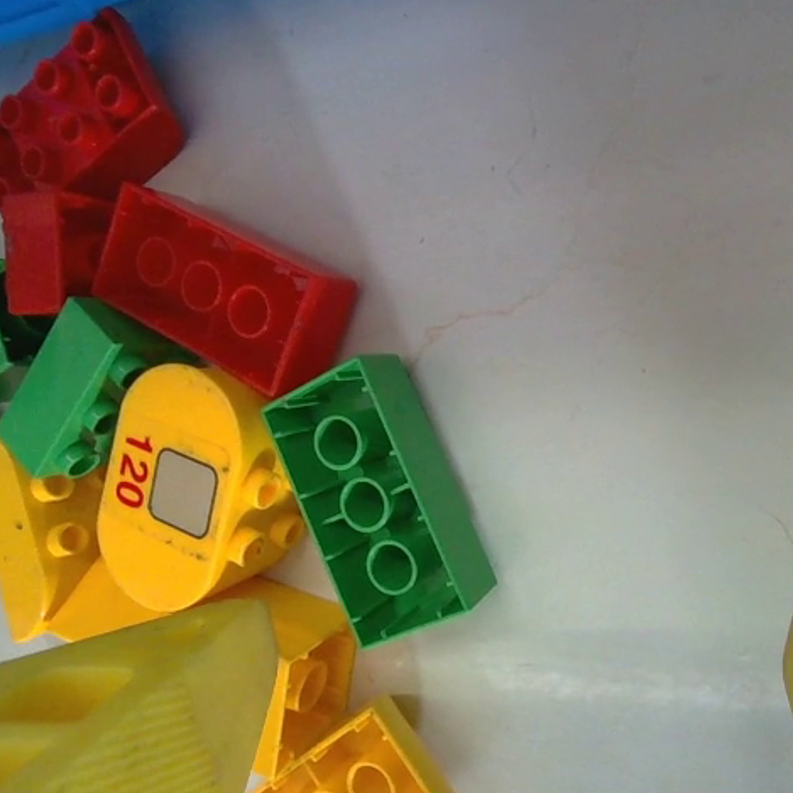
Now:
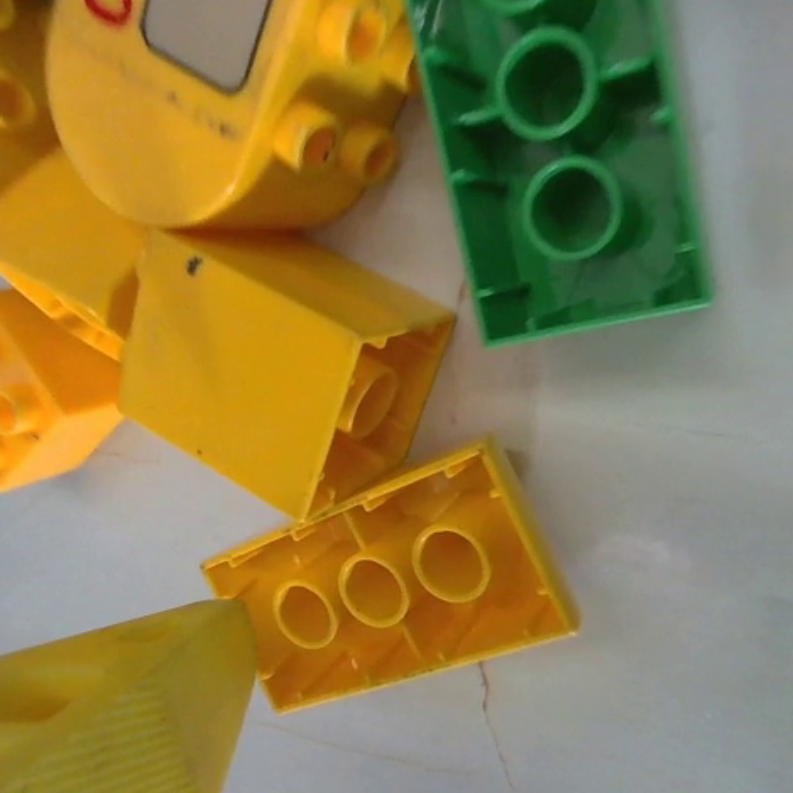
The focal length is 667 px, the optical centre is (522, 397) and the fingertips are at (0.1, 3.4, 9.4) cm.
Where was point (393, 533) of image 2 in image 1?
[341, 768]
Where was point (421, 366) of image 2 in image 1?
[343, 650]
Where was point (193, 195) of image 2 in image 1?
[186, 592]
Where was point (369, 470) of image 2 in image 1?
[318, 728]
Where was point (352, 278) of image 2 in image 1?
[289, 606]
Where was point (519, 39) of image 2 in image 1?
[347, 483]
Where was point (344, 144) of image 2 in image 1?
[271, 533]
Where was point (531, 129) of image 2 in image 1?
[360, 528]
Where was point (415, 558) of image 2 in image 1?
[349, 788]
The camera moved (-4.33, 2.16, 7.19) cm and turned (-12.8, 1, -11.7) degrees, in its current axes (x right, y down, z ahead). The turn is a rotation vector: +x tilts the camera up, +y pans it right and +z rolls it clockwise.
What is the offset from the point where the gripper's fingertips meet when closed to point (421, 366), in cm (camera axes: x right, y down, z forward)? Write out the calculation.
Same point in image 1: (343, 650)
Lens distortion: small
With the camera's turn undone = (343, 650) rotated by (12.8, -1, 11.7) degrees = (309, 452)
Shift in x = 309 - 421 = -112 px
Pixels from centre = 309 - 522 = -213 px
Depth = (focal length * move right - pixels from centre * move ahead) / shift = (667 * (-4.33) - (-213) * 7.19) / (-112) = (-2888.11 - (-1531.47)) / (-112) = -1356.64 / (-112) = 12.1 cm
Right of the camera = (x - centre x) * depth / focal length = (421 - 522) * 12.1 / 667 = -1.8 cm
Down from the camera = (y - centre y) * depth / focal length = (366 - 397) * 12.1 / 667 = -0.6 cm
From the fingertips = (right, down, depth) - fingertips = (-1.8, -0.6, 12.1) - (0.1, 3.4, 9.4) = (-1.9, -4.0, 2.7) cm
Would closing now pinch that exact spot? no
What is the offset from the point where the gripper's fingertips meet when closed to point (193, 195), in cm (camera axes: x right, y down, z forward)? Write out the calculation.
Same point in image 1: (186, 592)
Lens distortion: small
With the camera's turn undone = (186, 592) rotated by (12.8, -1, 11.7) degrees = (164, 369)
Shift in y = 369 - 195 = 174 px
Pixels from centre = 369 - 397 = -28 px
Depth = (focal length * move down - pixels from centre * move ahead) / shift = (667 * 2.16 - (-28) * 7.19) / 174 = (1440.72 - (-201.32)) / 174 = 1642.04 / 174 = 9.4 cm
Right of the camera = (x - centre x) * depth / focal length = (193 - 522) * 9.4 / 667 = -4.6 cm
Down from the camera = (y - centre y) * depth / focal length = (195 - 397) * 9.4 / 667 = -2.8 cm
From the fingertips = (right, down, depth) - fingertips = (-4.6, -2.8, 9.4) - (0.1, 3.4, 9.4) = (-4.7, -6.2, 0.0) cm
Would closing now pinch that exact spot? no
